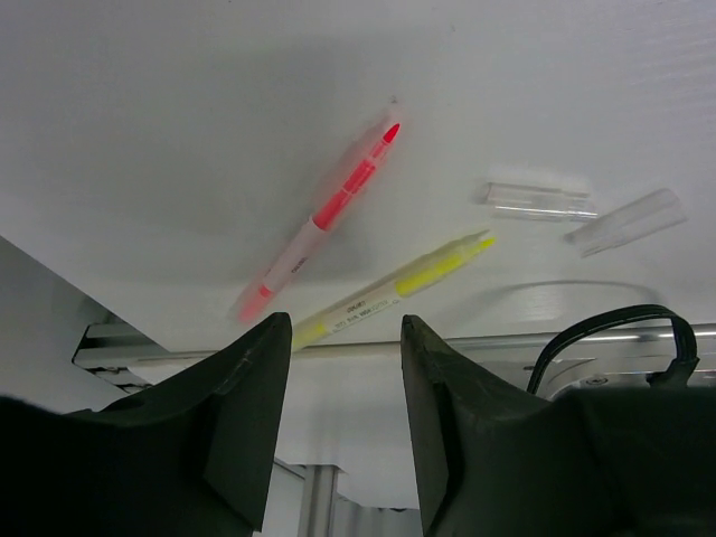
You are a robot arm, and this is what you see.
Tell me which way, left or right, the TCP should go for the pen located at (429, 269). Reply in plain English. I'm going with right.
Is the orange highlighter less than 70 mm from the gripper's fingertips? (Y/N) Y
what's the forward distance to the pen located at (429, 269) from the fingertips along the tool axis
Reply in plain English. About 29 mm.
